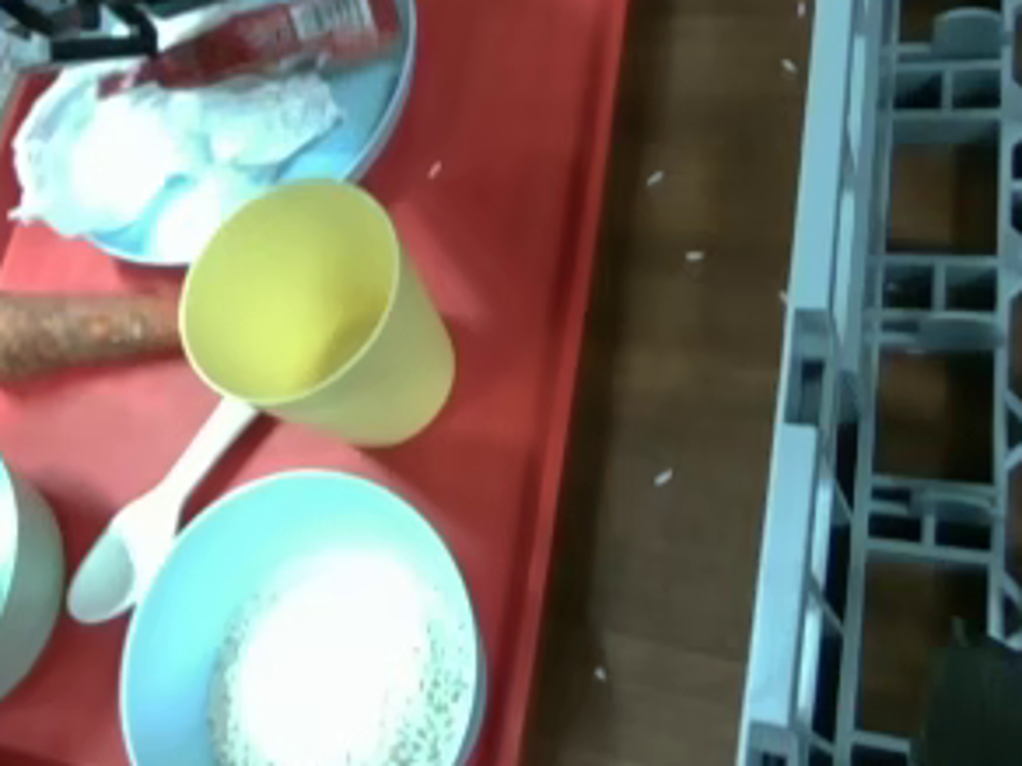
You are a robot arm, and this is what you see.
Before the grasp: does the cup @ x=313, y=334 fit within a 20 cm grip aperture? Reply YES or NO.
YES

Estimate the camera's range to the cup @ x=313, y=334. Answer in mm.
403 mm

